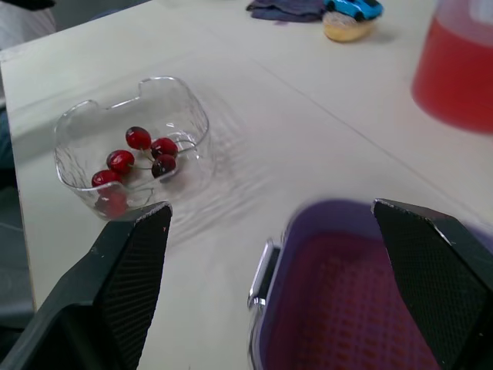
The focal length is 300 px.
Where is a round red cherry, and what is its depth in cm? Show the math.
Location: (137, 136)
Endpoints: (125, 137), (150, 137)
Span in pixels = 150 - 125 = 25 px
Actual span ≈ 2.9 cm
Depth = focal length · actual span / span in pixels = 300 · 2.9 / 25 = 34.8 cm
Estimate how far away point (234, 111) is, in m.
0.42
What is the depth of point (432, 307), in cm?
7.1
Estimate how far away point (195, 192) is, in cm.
33.5
